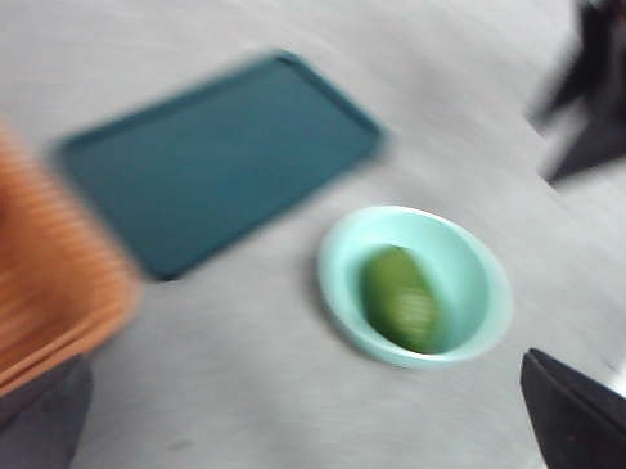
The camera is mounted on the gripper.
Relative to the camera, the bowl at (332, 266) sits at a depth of 419 mm.
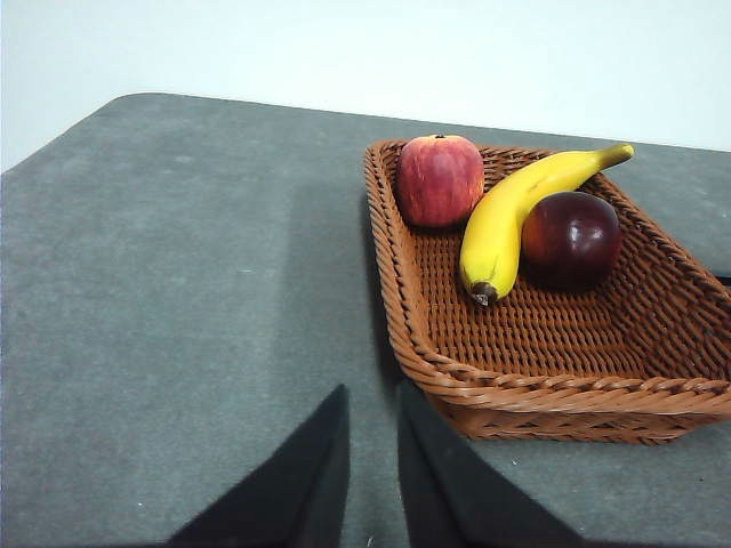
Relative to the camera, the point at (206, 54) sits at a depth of 655 mm.
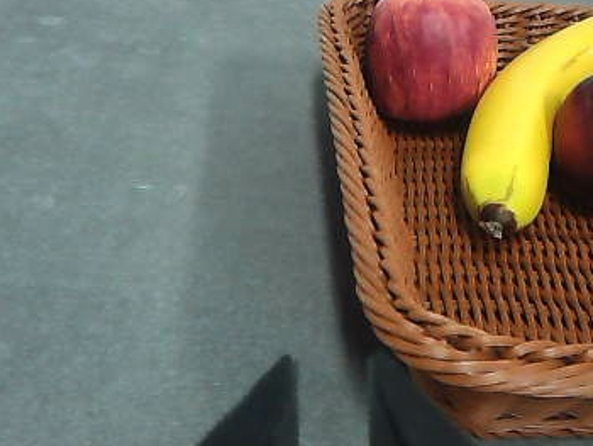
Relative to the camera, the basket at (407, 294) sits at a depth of 224 mm.
